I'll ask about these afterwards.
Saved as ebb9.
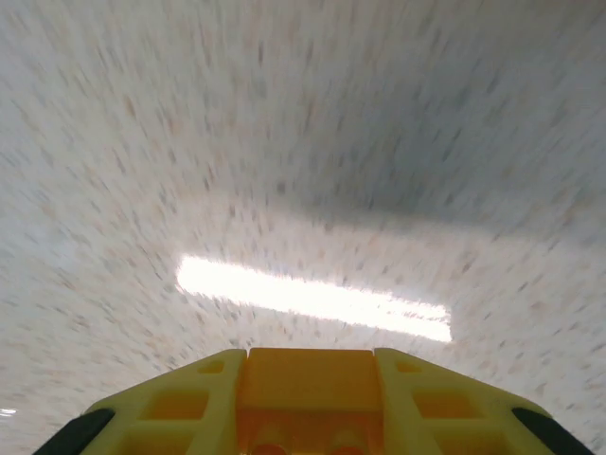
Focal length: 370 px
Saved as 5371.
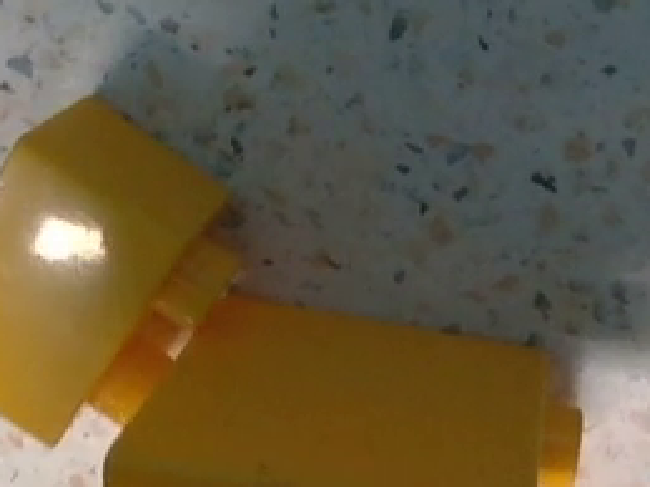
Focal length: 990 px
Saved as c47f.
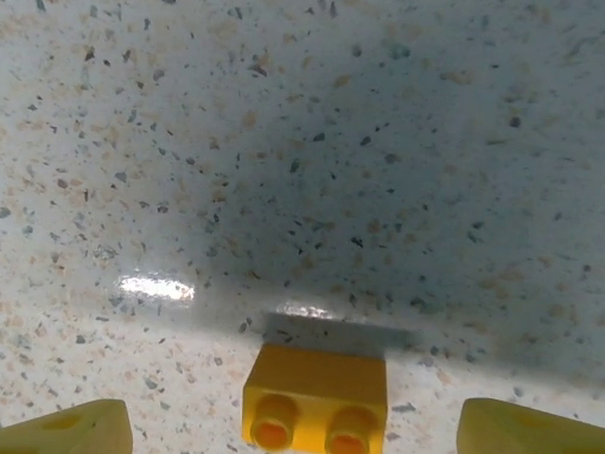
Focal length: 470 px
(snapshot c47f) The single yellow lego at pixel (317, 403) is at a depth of 0.10 m.
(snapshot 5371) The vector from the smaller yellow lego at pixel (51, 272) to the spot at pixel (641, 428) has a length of 0.07 m.
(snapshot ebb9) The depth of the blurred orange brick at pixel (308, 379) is 0.08 m.
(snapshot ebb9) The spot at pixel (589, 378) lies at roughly 0.14 m from the camera.
